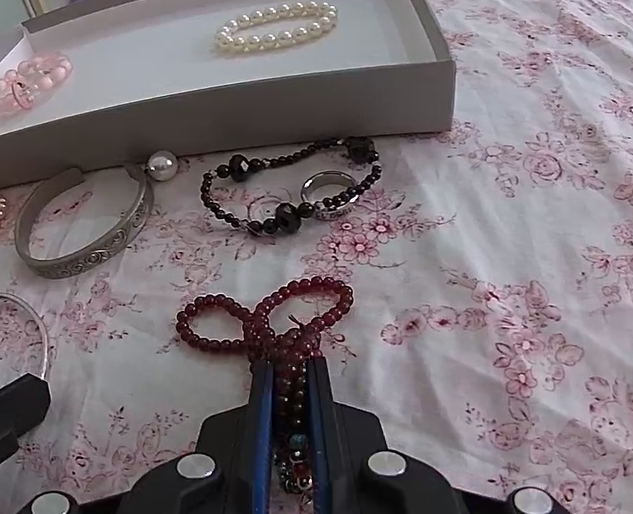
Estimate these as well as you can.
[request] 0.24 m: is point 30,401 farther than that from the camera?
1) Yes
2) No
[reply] 2
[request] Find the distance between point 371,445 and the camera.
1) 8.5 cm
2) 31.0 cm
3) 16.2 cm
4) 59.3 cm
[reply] 1
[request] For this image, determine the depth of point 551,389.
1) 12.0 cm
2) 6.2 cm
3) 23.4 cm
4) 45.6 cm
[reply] 1
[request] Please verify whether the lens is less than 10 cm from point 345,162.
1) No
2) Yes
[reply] 1
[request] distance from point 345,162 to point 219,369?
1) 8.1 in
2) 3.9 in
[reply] 2
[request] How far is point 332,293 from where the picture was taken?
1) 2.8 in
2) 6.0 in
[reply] 2
